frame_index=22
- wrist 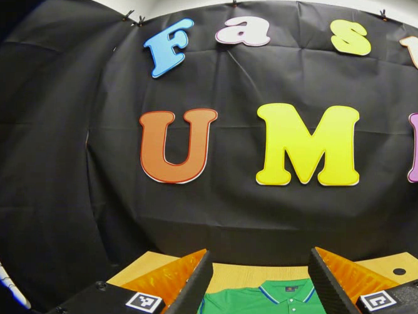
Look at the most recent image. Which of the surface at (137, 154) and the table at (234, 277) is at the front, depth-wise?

the table at (234, 277)

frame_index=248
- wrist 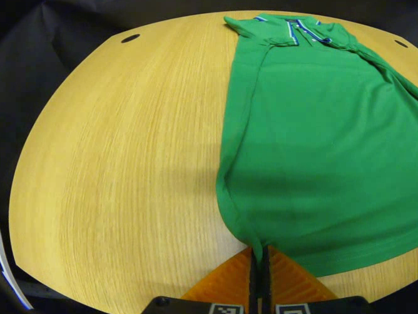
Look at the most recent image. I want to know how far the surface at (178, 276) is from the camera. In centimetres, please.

roughly 12.6 cm

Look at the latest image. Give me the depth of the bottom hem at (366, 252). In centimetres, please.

roughly 10.0 cm

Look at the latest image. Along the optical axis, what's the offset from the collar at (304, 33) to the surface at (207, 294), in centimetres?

roughly -21.9 cm

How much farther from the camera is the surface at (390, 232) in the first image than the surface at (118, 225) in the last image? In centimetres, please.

28.2 cm

